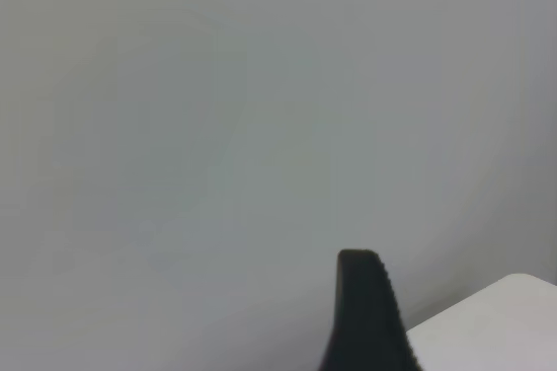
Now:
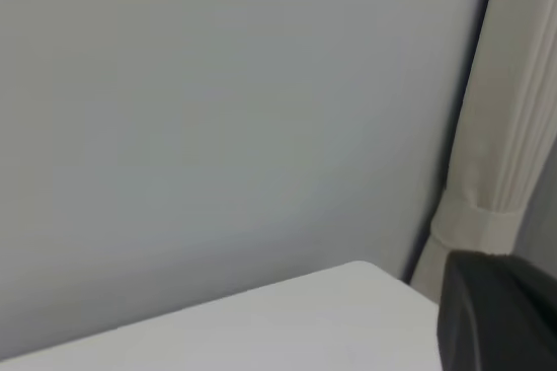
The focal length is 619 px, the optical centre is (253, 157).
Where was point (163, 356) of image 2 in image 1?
out of view
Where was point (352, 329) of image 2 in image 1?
[518, 363]
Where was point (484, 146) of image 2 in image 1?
out of view
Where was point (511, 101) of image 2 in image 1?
out of view
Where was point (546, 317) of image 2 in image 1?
on the gripper
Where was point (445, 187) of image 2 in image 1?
out of view
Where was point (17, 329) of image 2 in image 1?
out of view
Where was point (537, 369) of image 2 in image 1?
on the gripper
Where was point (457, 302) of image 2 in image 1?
on the gripper
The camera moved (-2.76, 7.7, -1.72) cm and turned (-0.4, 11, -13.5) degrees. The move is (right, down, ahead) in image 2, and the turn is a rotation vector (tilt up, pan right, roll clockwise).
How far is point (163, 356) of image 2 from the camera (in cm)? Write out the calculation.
Same point in image 1: out of view, so can't triangulate
Depth by eye ≈ 78.0 cm
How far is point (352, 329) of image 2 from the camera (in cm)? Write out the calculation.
Same point in image 1: (518, 363)
Lens distortion: small
Corrected for the turn = (518, 363) rotated by (0.4, -11, 13.5) degrees = (337, 387)
Disparity in y = 387 - 329 = 58 px
Pixels from centre = 387 - 157 = 230 px
Depth = (focal length · move down - pixels from centre · move ahead) / disparity = (619 · 7.7 - 230 · (-1.72)) / 58 = (4766.3 - (-395.6)) / 58 = 5161.9 / 58 = 89.0 cm
